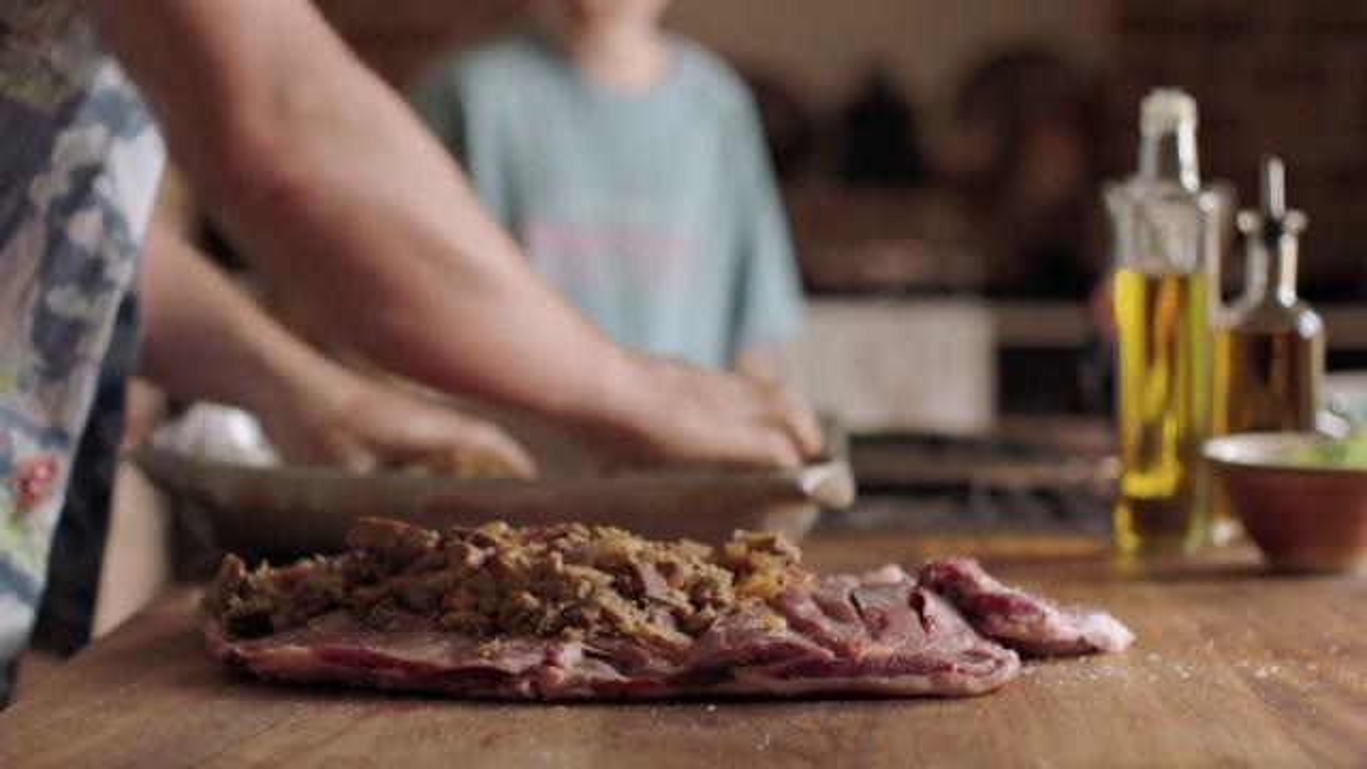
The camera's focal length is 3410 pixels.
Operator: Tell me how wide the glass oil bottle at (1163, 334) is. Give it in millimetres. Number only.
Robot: 53
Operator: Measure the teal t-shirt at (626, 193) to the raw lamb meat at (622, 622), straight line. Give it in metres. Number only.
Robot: 2.033
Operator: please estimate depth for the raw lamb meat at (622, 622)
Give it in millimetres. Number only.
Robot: 1529
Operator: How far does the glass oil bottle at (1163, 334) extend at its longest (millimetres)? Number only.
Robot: 261
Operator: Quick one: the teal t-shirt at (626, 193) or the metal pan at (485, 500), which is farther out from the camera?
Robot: teal t-shirt
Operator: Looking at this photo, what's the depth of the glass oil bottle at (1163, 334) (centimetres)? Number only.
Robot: 192.6
